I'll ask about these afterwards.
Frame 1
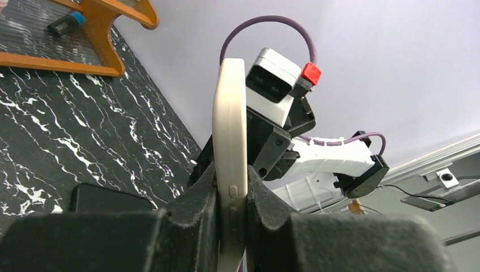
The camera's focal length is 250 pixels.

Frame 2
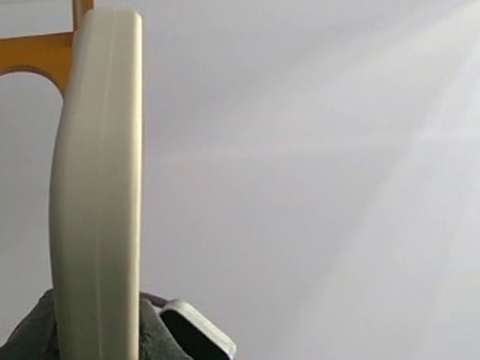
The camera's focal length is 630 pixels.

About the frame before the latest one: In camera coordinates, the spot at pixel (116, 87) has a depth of 58 cm.
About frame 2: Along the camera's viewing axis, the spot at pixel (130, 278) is 9 cm out.
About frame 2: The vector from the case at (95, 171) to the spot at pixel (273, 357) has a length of 72 cm.
